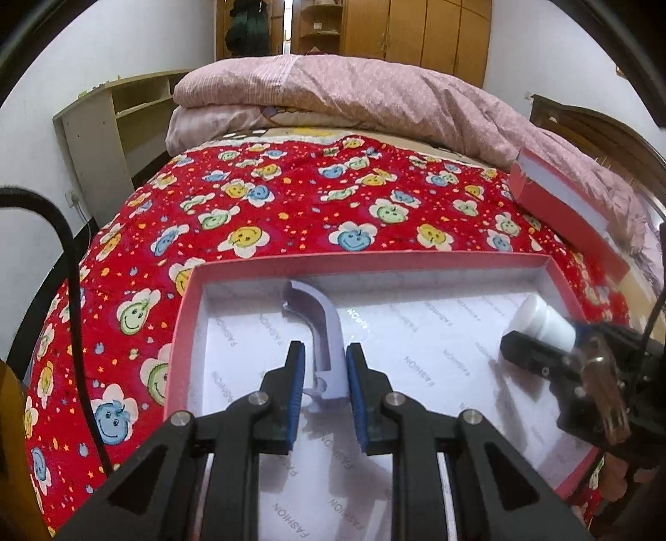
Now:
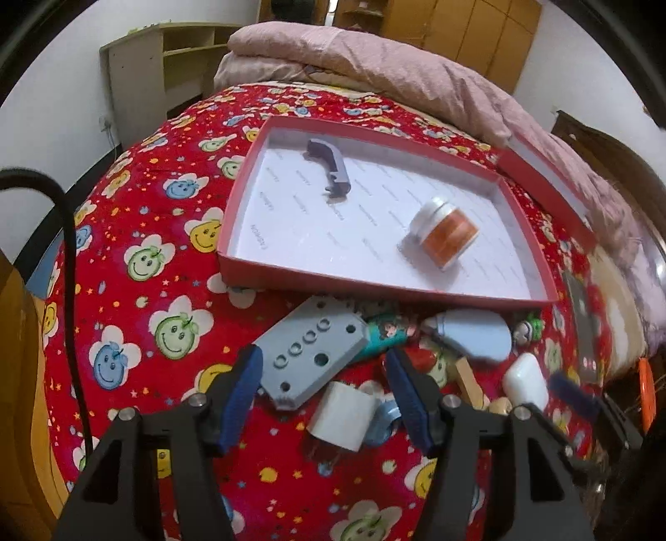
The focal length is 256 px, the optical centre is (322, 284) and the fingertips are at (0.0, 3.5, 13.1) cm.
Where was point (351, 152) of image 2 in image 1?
[347, 293]
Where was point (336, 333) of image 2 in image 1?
out of view
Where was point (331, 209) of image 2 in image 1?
[326, 445]
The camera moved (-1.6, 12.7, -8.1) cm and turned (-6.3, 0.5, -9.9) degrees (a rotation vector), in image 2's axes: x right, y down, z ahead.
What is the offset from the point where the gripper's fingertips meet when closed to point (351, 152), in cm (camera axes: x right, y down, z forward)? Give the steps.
In image 1: (347, 293)
Lens distortion: too large to triangulate
Depth ≈ 23.5 cm
Right of the camera ≈ 3.0 cm
Down from the camera ≈ -13.4 cm
Offset = (right, down, depth) - fingertips = (3.0, -13.4, 23.5) - (0.0, 3.5, 13.1) = (3.0, -16.9, 10.4) cm
Would closing now pinch that exact spot? no
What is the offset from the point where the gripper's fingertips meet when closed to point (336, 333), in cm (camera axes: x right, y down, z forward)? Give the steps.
In image 1: out of view, so can't triangulate
Depth ≈ 13.2 cm
Right of the camera = (x - centre x) · depth / focal length = (336 - 322) · 13.2 / 256 = 0.7 cm
Down from the camera = (y - centre y) · depth / focal length = (333 - 284) · 13.2 / 256 = 2.5 cm
Offset = (right, down, depth) - fingertips = (0.7, 2.5, 13.2) - (0.0, 3.5, 13.1) = (0.7, -1.0, 0.1) cm
Would closing now pinch that exact spot? yes
